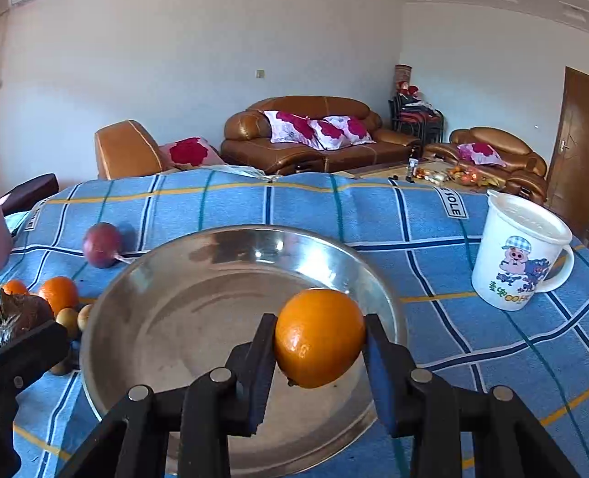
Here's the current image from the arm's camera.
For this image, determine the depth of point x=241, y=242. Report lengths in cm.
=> around 27.7 cm
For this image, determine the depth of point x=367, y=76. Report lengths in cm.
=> around 334.6 cm
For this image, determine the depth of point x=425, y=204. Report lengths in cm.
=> around 31.5 cm
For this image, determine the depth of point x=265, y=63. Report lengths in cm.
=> around 245.3 cm
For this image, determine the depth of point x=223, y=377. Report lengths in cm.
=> around 7.3 cm
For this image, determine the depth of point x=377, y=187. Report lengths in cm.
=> around 33.0 cm
